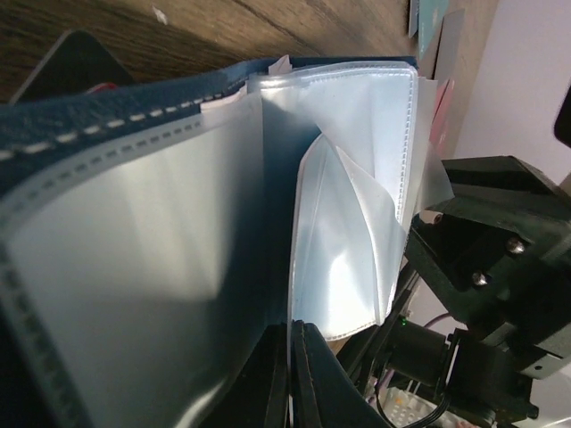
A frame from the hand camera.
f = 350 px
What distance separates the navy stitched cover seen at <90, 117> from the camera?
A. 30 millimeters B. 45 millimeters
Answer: B.
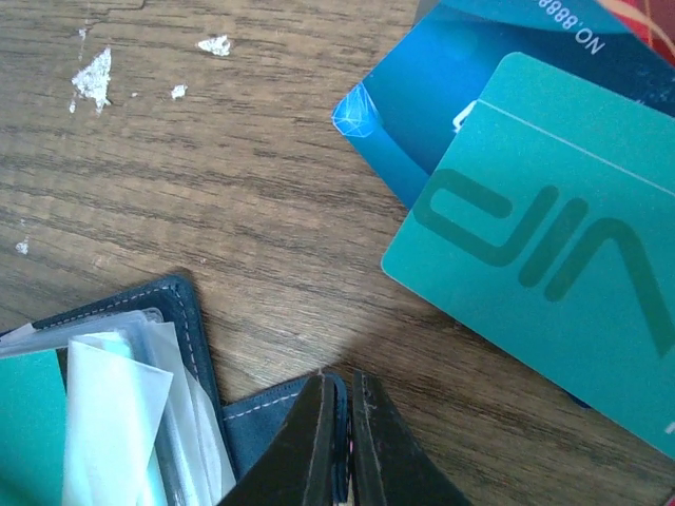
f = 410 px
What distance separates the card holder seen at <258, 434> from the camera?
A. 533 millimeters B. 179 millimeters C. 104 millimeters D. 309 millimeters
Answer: C.
